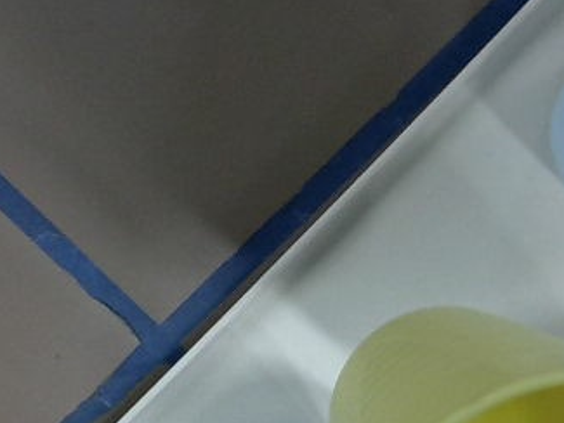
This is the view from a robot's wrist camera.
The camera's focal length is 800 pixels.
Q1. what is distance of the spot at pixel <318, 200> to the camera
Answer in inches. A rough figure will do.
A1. 12

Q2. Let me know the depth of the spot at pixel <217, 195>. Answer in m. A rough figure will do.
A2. 0.29

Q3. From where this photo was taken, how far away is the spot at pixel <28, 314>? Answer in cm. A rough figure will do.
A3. 30

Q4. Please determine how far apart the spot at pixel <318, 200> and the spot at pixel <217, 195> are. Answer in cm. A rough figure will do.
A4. 4

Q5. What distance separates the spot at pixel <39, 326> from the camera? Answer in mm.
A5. 300

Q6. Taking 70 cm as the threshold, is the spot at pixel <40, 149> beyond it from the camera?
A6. No.

